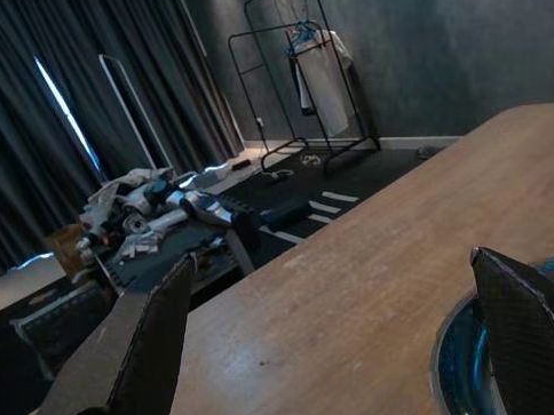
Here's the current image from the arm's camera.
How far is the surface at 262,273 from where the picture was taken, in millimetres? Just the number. 551
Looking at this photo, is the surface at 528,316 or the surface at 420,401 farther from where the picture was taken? surface at 420,401
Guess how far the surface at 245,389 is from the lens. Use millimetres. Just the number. 373
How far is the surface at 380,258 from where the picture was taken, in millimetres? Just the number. 475
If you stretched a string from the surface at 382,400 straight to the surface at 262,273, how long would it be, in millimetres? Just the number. 266
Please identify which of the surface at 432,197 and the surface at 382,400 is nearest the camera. surface at 382,400
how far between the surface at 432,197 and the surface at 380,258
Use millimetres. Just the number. 133
